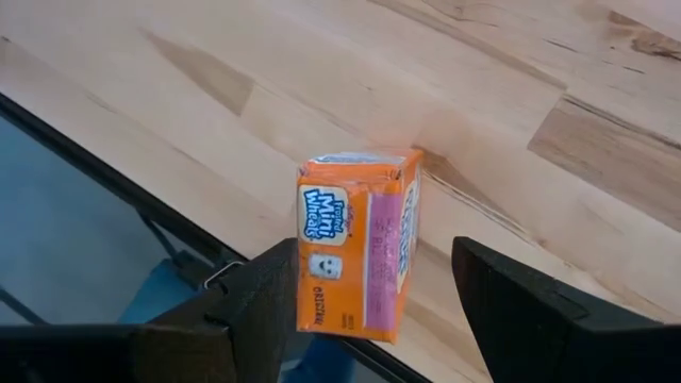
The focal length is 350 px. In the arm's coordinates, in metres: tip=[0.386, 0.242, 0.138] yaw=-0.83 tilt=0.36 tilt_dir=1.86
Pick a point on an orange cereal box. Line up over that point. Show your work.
Orange cereal box: pixel (358, 245)
Spot straight below the gripper: (392, 232)
Offset right in the image ≈ -0.012 m
Offset up in the image ≈ -0.005 m
Image right, in the arm's axes = (cos(yaw), sin(yaw)) = (cos(-0.83), sin(-0.83)) = (0.675, -0.738)
Image up, in the arm's axes = (-sin(yaw), cos(yaw)) = (0.738, 0.675)
Move = offset right × image right + offset up × image up = -0.012 × (0.675, -0.738) + (-0.005) × (0.738, 0.675) = (-0.012, 0.005) m
Goal = tip + move = (0.386, 0.242) + (-0.012, 0.005) = (0.374, 0.247) m
Distance to move = √((-0.012)² + 0.005²) = 0.013 m
Lined up to begin with (within 0.02 m)? 0.013 < 0.02, so yes
